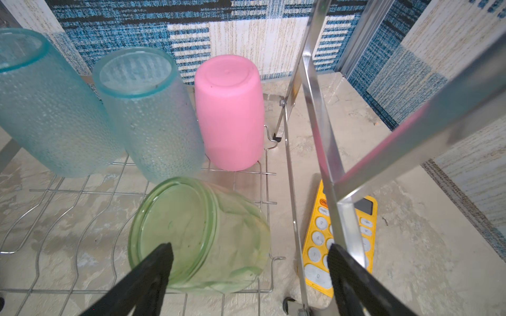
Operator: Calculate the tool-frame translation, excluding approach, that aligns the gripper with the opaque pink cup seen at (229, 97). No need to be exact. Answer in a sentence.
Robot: The gripper should go 2 centimeters left and 6 centimeters up.
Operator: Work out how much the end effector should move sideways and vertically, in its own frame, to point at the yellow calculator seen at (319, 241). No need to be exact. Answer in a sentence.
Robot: Shift 9 centimeters right and 11 centimeters down.
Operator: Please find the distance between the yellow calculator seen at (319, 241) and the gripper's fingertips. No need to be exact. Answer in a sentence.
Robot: The gap is 17 centimeters.
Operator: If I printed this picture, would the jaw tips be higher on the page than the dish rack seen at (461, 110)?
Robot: No.
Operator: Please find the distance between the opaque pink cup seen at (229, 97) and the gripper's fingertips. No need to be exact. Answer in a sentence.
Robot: The gap is 11 centimeters.
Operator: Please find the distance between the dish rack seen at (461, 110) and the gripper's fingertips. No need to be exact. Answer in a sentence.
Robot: The gap is 10 centimeters.
